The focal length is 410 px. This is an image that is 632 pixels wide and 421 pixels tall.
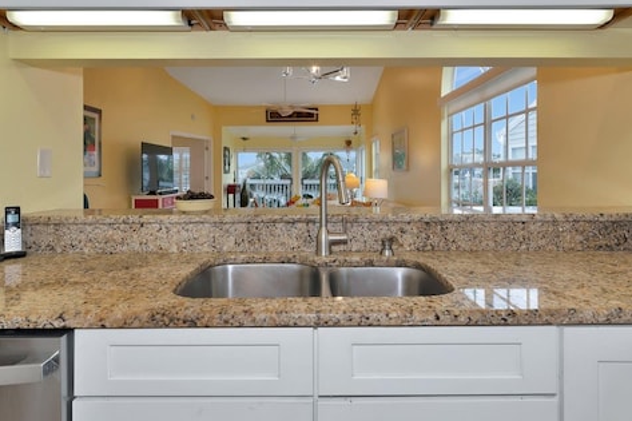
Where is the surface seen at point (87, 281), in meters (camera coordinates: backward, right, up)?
(-1.14, -0.62, -0.19)

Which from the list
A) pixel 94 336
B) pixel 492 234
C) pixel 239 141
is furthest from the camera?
pixel 239 141

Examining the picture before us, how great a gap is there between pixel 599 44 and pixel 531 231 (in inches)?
29.5

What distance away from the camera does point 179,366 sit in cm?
90

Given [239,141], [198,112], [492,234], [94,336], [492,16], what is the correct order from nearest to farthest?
[94,336] < [492,16] < [492,234] < [198,112] < [239,141]

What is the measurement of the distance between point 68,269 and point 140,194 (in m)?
4.04

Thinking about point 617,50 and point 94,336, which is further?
point 617,50

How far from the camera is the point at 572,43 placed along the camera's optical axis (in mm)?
1513

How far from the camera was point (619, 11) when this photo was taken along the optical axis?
1363mm

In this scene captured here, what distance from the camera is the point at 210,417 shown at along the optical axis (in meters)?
0.90

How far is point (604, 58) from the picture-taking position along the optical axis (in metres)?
1.52

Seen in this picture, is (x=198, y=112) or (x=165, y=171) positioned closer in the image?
(x=165, y=171)

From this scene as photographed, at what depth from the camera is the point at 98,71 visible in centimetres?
405

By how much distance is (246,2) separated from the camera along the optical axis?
121cm

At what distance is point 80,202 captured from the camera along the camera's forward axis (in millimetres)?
1909

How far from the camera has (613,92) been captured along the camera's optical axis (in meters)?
1.87

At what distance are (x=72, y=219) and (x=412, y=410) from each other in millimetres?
1334

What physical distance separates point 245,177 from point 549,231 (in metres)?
9.89

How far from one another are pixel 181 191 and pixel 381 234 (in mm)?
5479

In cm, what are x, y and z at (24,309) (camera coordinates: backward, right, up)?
(-91, -63, -21)

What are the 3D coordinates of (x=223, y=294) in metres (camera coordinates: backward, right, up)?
(-1.43, -0.32, -0.29)

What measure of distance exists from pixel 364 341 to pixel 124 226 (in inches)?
41.8

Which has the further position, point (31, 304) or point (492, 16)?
point (492, 16)
